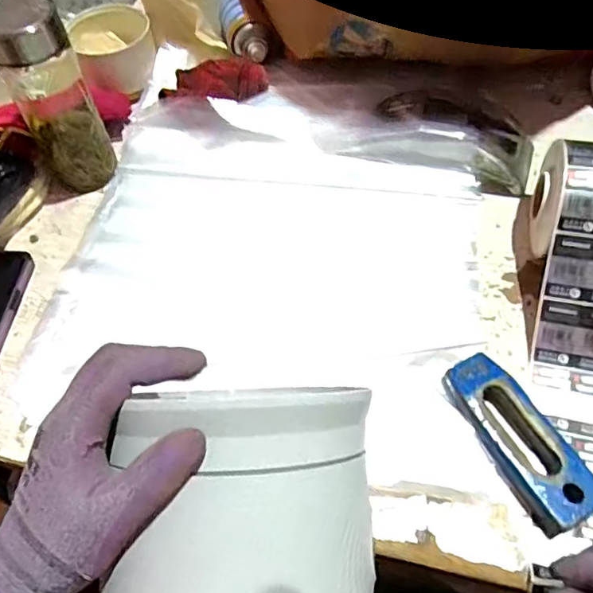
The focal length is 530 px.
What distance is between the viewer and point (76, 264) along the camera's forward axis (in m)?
0.54

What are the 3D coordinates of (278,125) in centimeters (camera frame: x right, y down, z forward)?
(-2.0, -19.1, 58.5)

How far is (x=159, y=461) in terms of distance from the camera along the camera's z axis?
0.24 metres

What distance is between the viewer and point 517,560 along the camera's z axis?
38.6 centimetres

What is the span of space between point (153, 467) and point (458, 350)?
1.012 ft

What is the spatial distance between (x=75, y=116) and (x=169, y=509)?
16.89 inches

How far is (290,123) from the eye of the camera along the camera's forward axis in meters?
0.58

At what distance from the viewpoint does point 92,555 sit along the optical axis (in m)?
0.25

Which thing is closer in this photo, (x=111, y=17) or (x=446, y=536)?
(x=446, y=536)

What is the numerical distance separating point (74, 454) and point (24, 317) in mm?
310

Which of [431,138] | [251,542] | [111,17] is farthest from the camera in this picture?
[111,17]

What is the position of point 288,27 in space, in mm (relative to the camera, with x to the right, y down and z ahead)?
(-10, -321, 623)

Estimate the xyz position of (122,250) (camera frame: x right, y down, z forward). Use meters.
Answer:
(-0.183, -0.049, 0.552)

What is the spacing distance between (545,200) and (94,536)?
0.44 meters

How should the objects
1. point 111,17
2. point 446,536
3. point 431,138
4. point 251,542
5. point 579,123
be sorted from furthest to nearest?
point 111,17 → point 579,123 → point 431,138 → point 446,536 → point 251,542

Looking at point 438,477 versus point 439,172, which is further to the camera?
point 439,172

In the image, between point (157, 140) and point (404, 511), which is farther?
point (157, 140)

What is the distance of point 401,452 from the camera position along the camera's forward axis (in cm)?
42.8

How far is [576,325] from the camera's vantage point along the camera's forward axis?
459mm

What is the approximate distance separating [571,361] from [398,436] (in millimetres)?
166

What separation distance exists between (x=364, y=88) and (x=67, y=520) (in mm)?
554

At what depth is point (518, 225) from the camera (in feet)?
1.80

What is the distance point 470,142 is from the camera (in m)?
0.54
